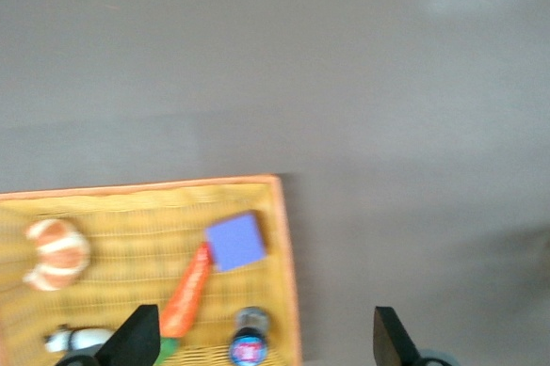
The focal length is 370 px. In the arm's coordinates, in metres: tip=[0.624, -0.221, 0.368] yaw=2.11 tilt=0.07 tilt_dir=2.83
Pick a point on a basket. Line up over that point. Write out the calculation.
Basket: pixel (142, 230)
Going straight down, the gripper lands at: (269, 226)
Offset right in the image ≈ -0.183 m
Offset up in the image ≈ -0.008 m
Image right, in the arm's axes = (cos(yaw), sin(yaw)) = (cos(2.11), sin(2.11)) = (-0.513, 0.858)
Image up, in the arm's axes = (-sin(yaw), cos(yaw)) = (-0.858, -0.513)
Move = offset right × image right + offset up × image up = -0.183 × (-0.513, 0.858) + (-0.008) × (-0.858, -0.513) = (0.101, -0.153) m
New position = tip + move = (0.624, -0.221) + (0.101, -0.153) = (0.725, -0.374) m
Length of the move = √(0.101² + (-0.153)²) = 0.183 m
Lined up already (within 0.02 m)? 0.183 ≥ 0.02, so no
